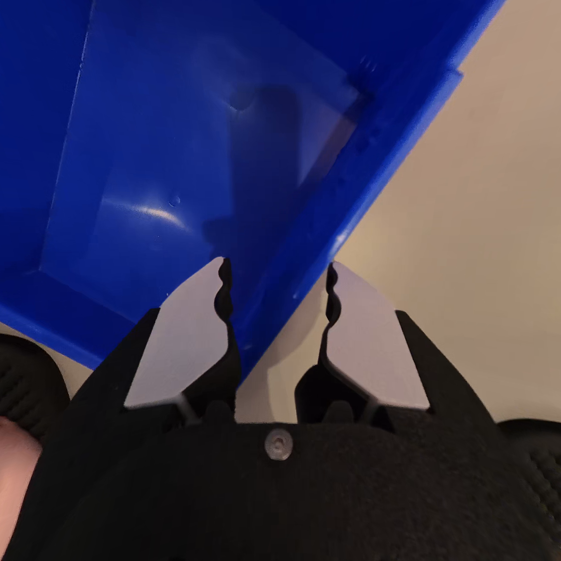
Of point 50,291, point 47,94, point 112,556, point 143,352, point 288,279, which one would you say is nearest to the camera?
point 112,556

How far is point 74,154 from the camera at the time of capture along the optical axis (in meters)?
0.184

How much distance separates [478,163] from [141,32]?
238 millimetres

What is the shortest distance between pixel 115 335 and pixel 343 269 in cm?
21.5

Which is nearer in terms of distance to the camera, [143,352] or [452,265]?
[143,352]

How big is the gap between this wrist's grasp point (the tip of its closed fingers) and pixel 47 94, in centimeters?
19.1

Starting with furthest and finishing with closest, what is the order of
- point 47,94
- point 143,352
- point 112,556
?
point 47,94, point 143,352, point 112,556

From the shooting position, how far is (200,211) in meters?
0.189

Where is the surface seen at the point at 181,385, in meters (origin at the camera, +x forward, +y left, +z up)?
(0.063, 0.026, -0.028)

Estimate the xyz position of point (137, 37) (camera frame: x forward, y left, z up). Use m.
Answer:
(0.154, 0.094, 0.159)

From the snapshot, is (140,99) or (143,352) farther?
(140,99)

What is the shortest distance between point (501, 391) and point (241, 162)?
11.91 inches

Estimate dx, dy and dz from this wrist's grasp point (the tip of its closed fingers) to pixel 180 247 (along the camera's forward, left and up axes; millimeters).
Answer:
(58, 85, 18)

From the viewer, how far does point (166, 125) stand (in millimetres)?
170

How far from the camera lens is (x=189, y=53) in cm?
15.4

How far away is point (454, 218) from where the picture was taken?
17.2 centimetres

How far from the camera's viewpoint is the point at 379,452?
0.156ft

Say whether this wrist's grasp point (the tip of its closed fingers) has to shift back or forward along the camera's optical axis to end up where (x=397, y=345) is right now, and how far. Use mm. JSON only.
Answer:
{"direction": "back", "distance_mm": 67}

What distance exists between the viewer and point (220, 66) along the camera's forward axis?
0.154 meters

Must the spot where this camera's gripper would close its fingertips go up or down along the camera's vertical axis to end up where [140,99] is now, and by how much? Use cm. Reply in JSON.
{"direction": "up", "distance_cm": 11.7}

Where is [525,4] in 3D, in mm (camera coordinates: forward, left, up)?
(131, -136, 153)

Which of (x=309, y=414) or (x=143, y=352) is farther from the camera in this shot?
(x=309, y=414)

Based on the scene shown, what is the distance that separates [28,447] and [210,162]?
0.392 m

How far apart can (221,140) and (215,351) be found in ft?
0.518

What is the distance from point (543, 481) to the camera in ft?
0.729

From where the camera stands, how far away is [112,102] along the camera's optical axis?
0.168 meters

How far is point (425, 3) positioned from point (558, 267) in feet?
0.654
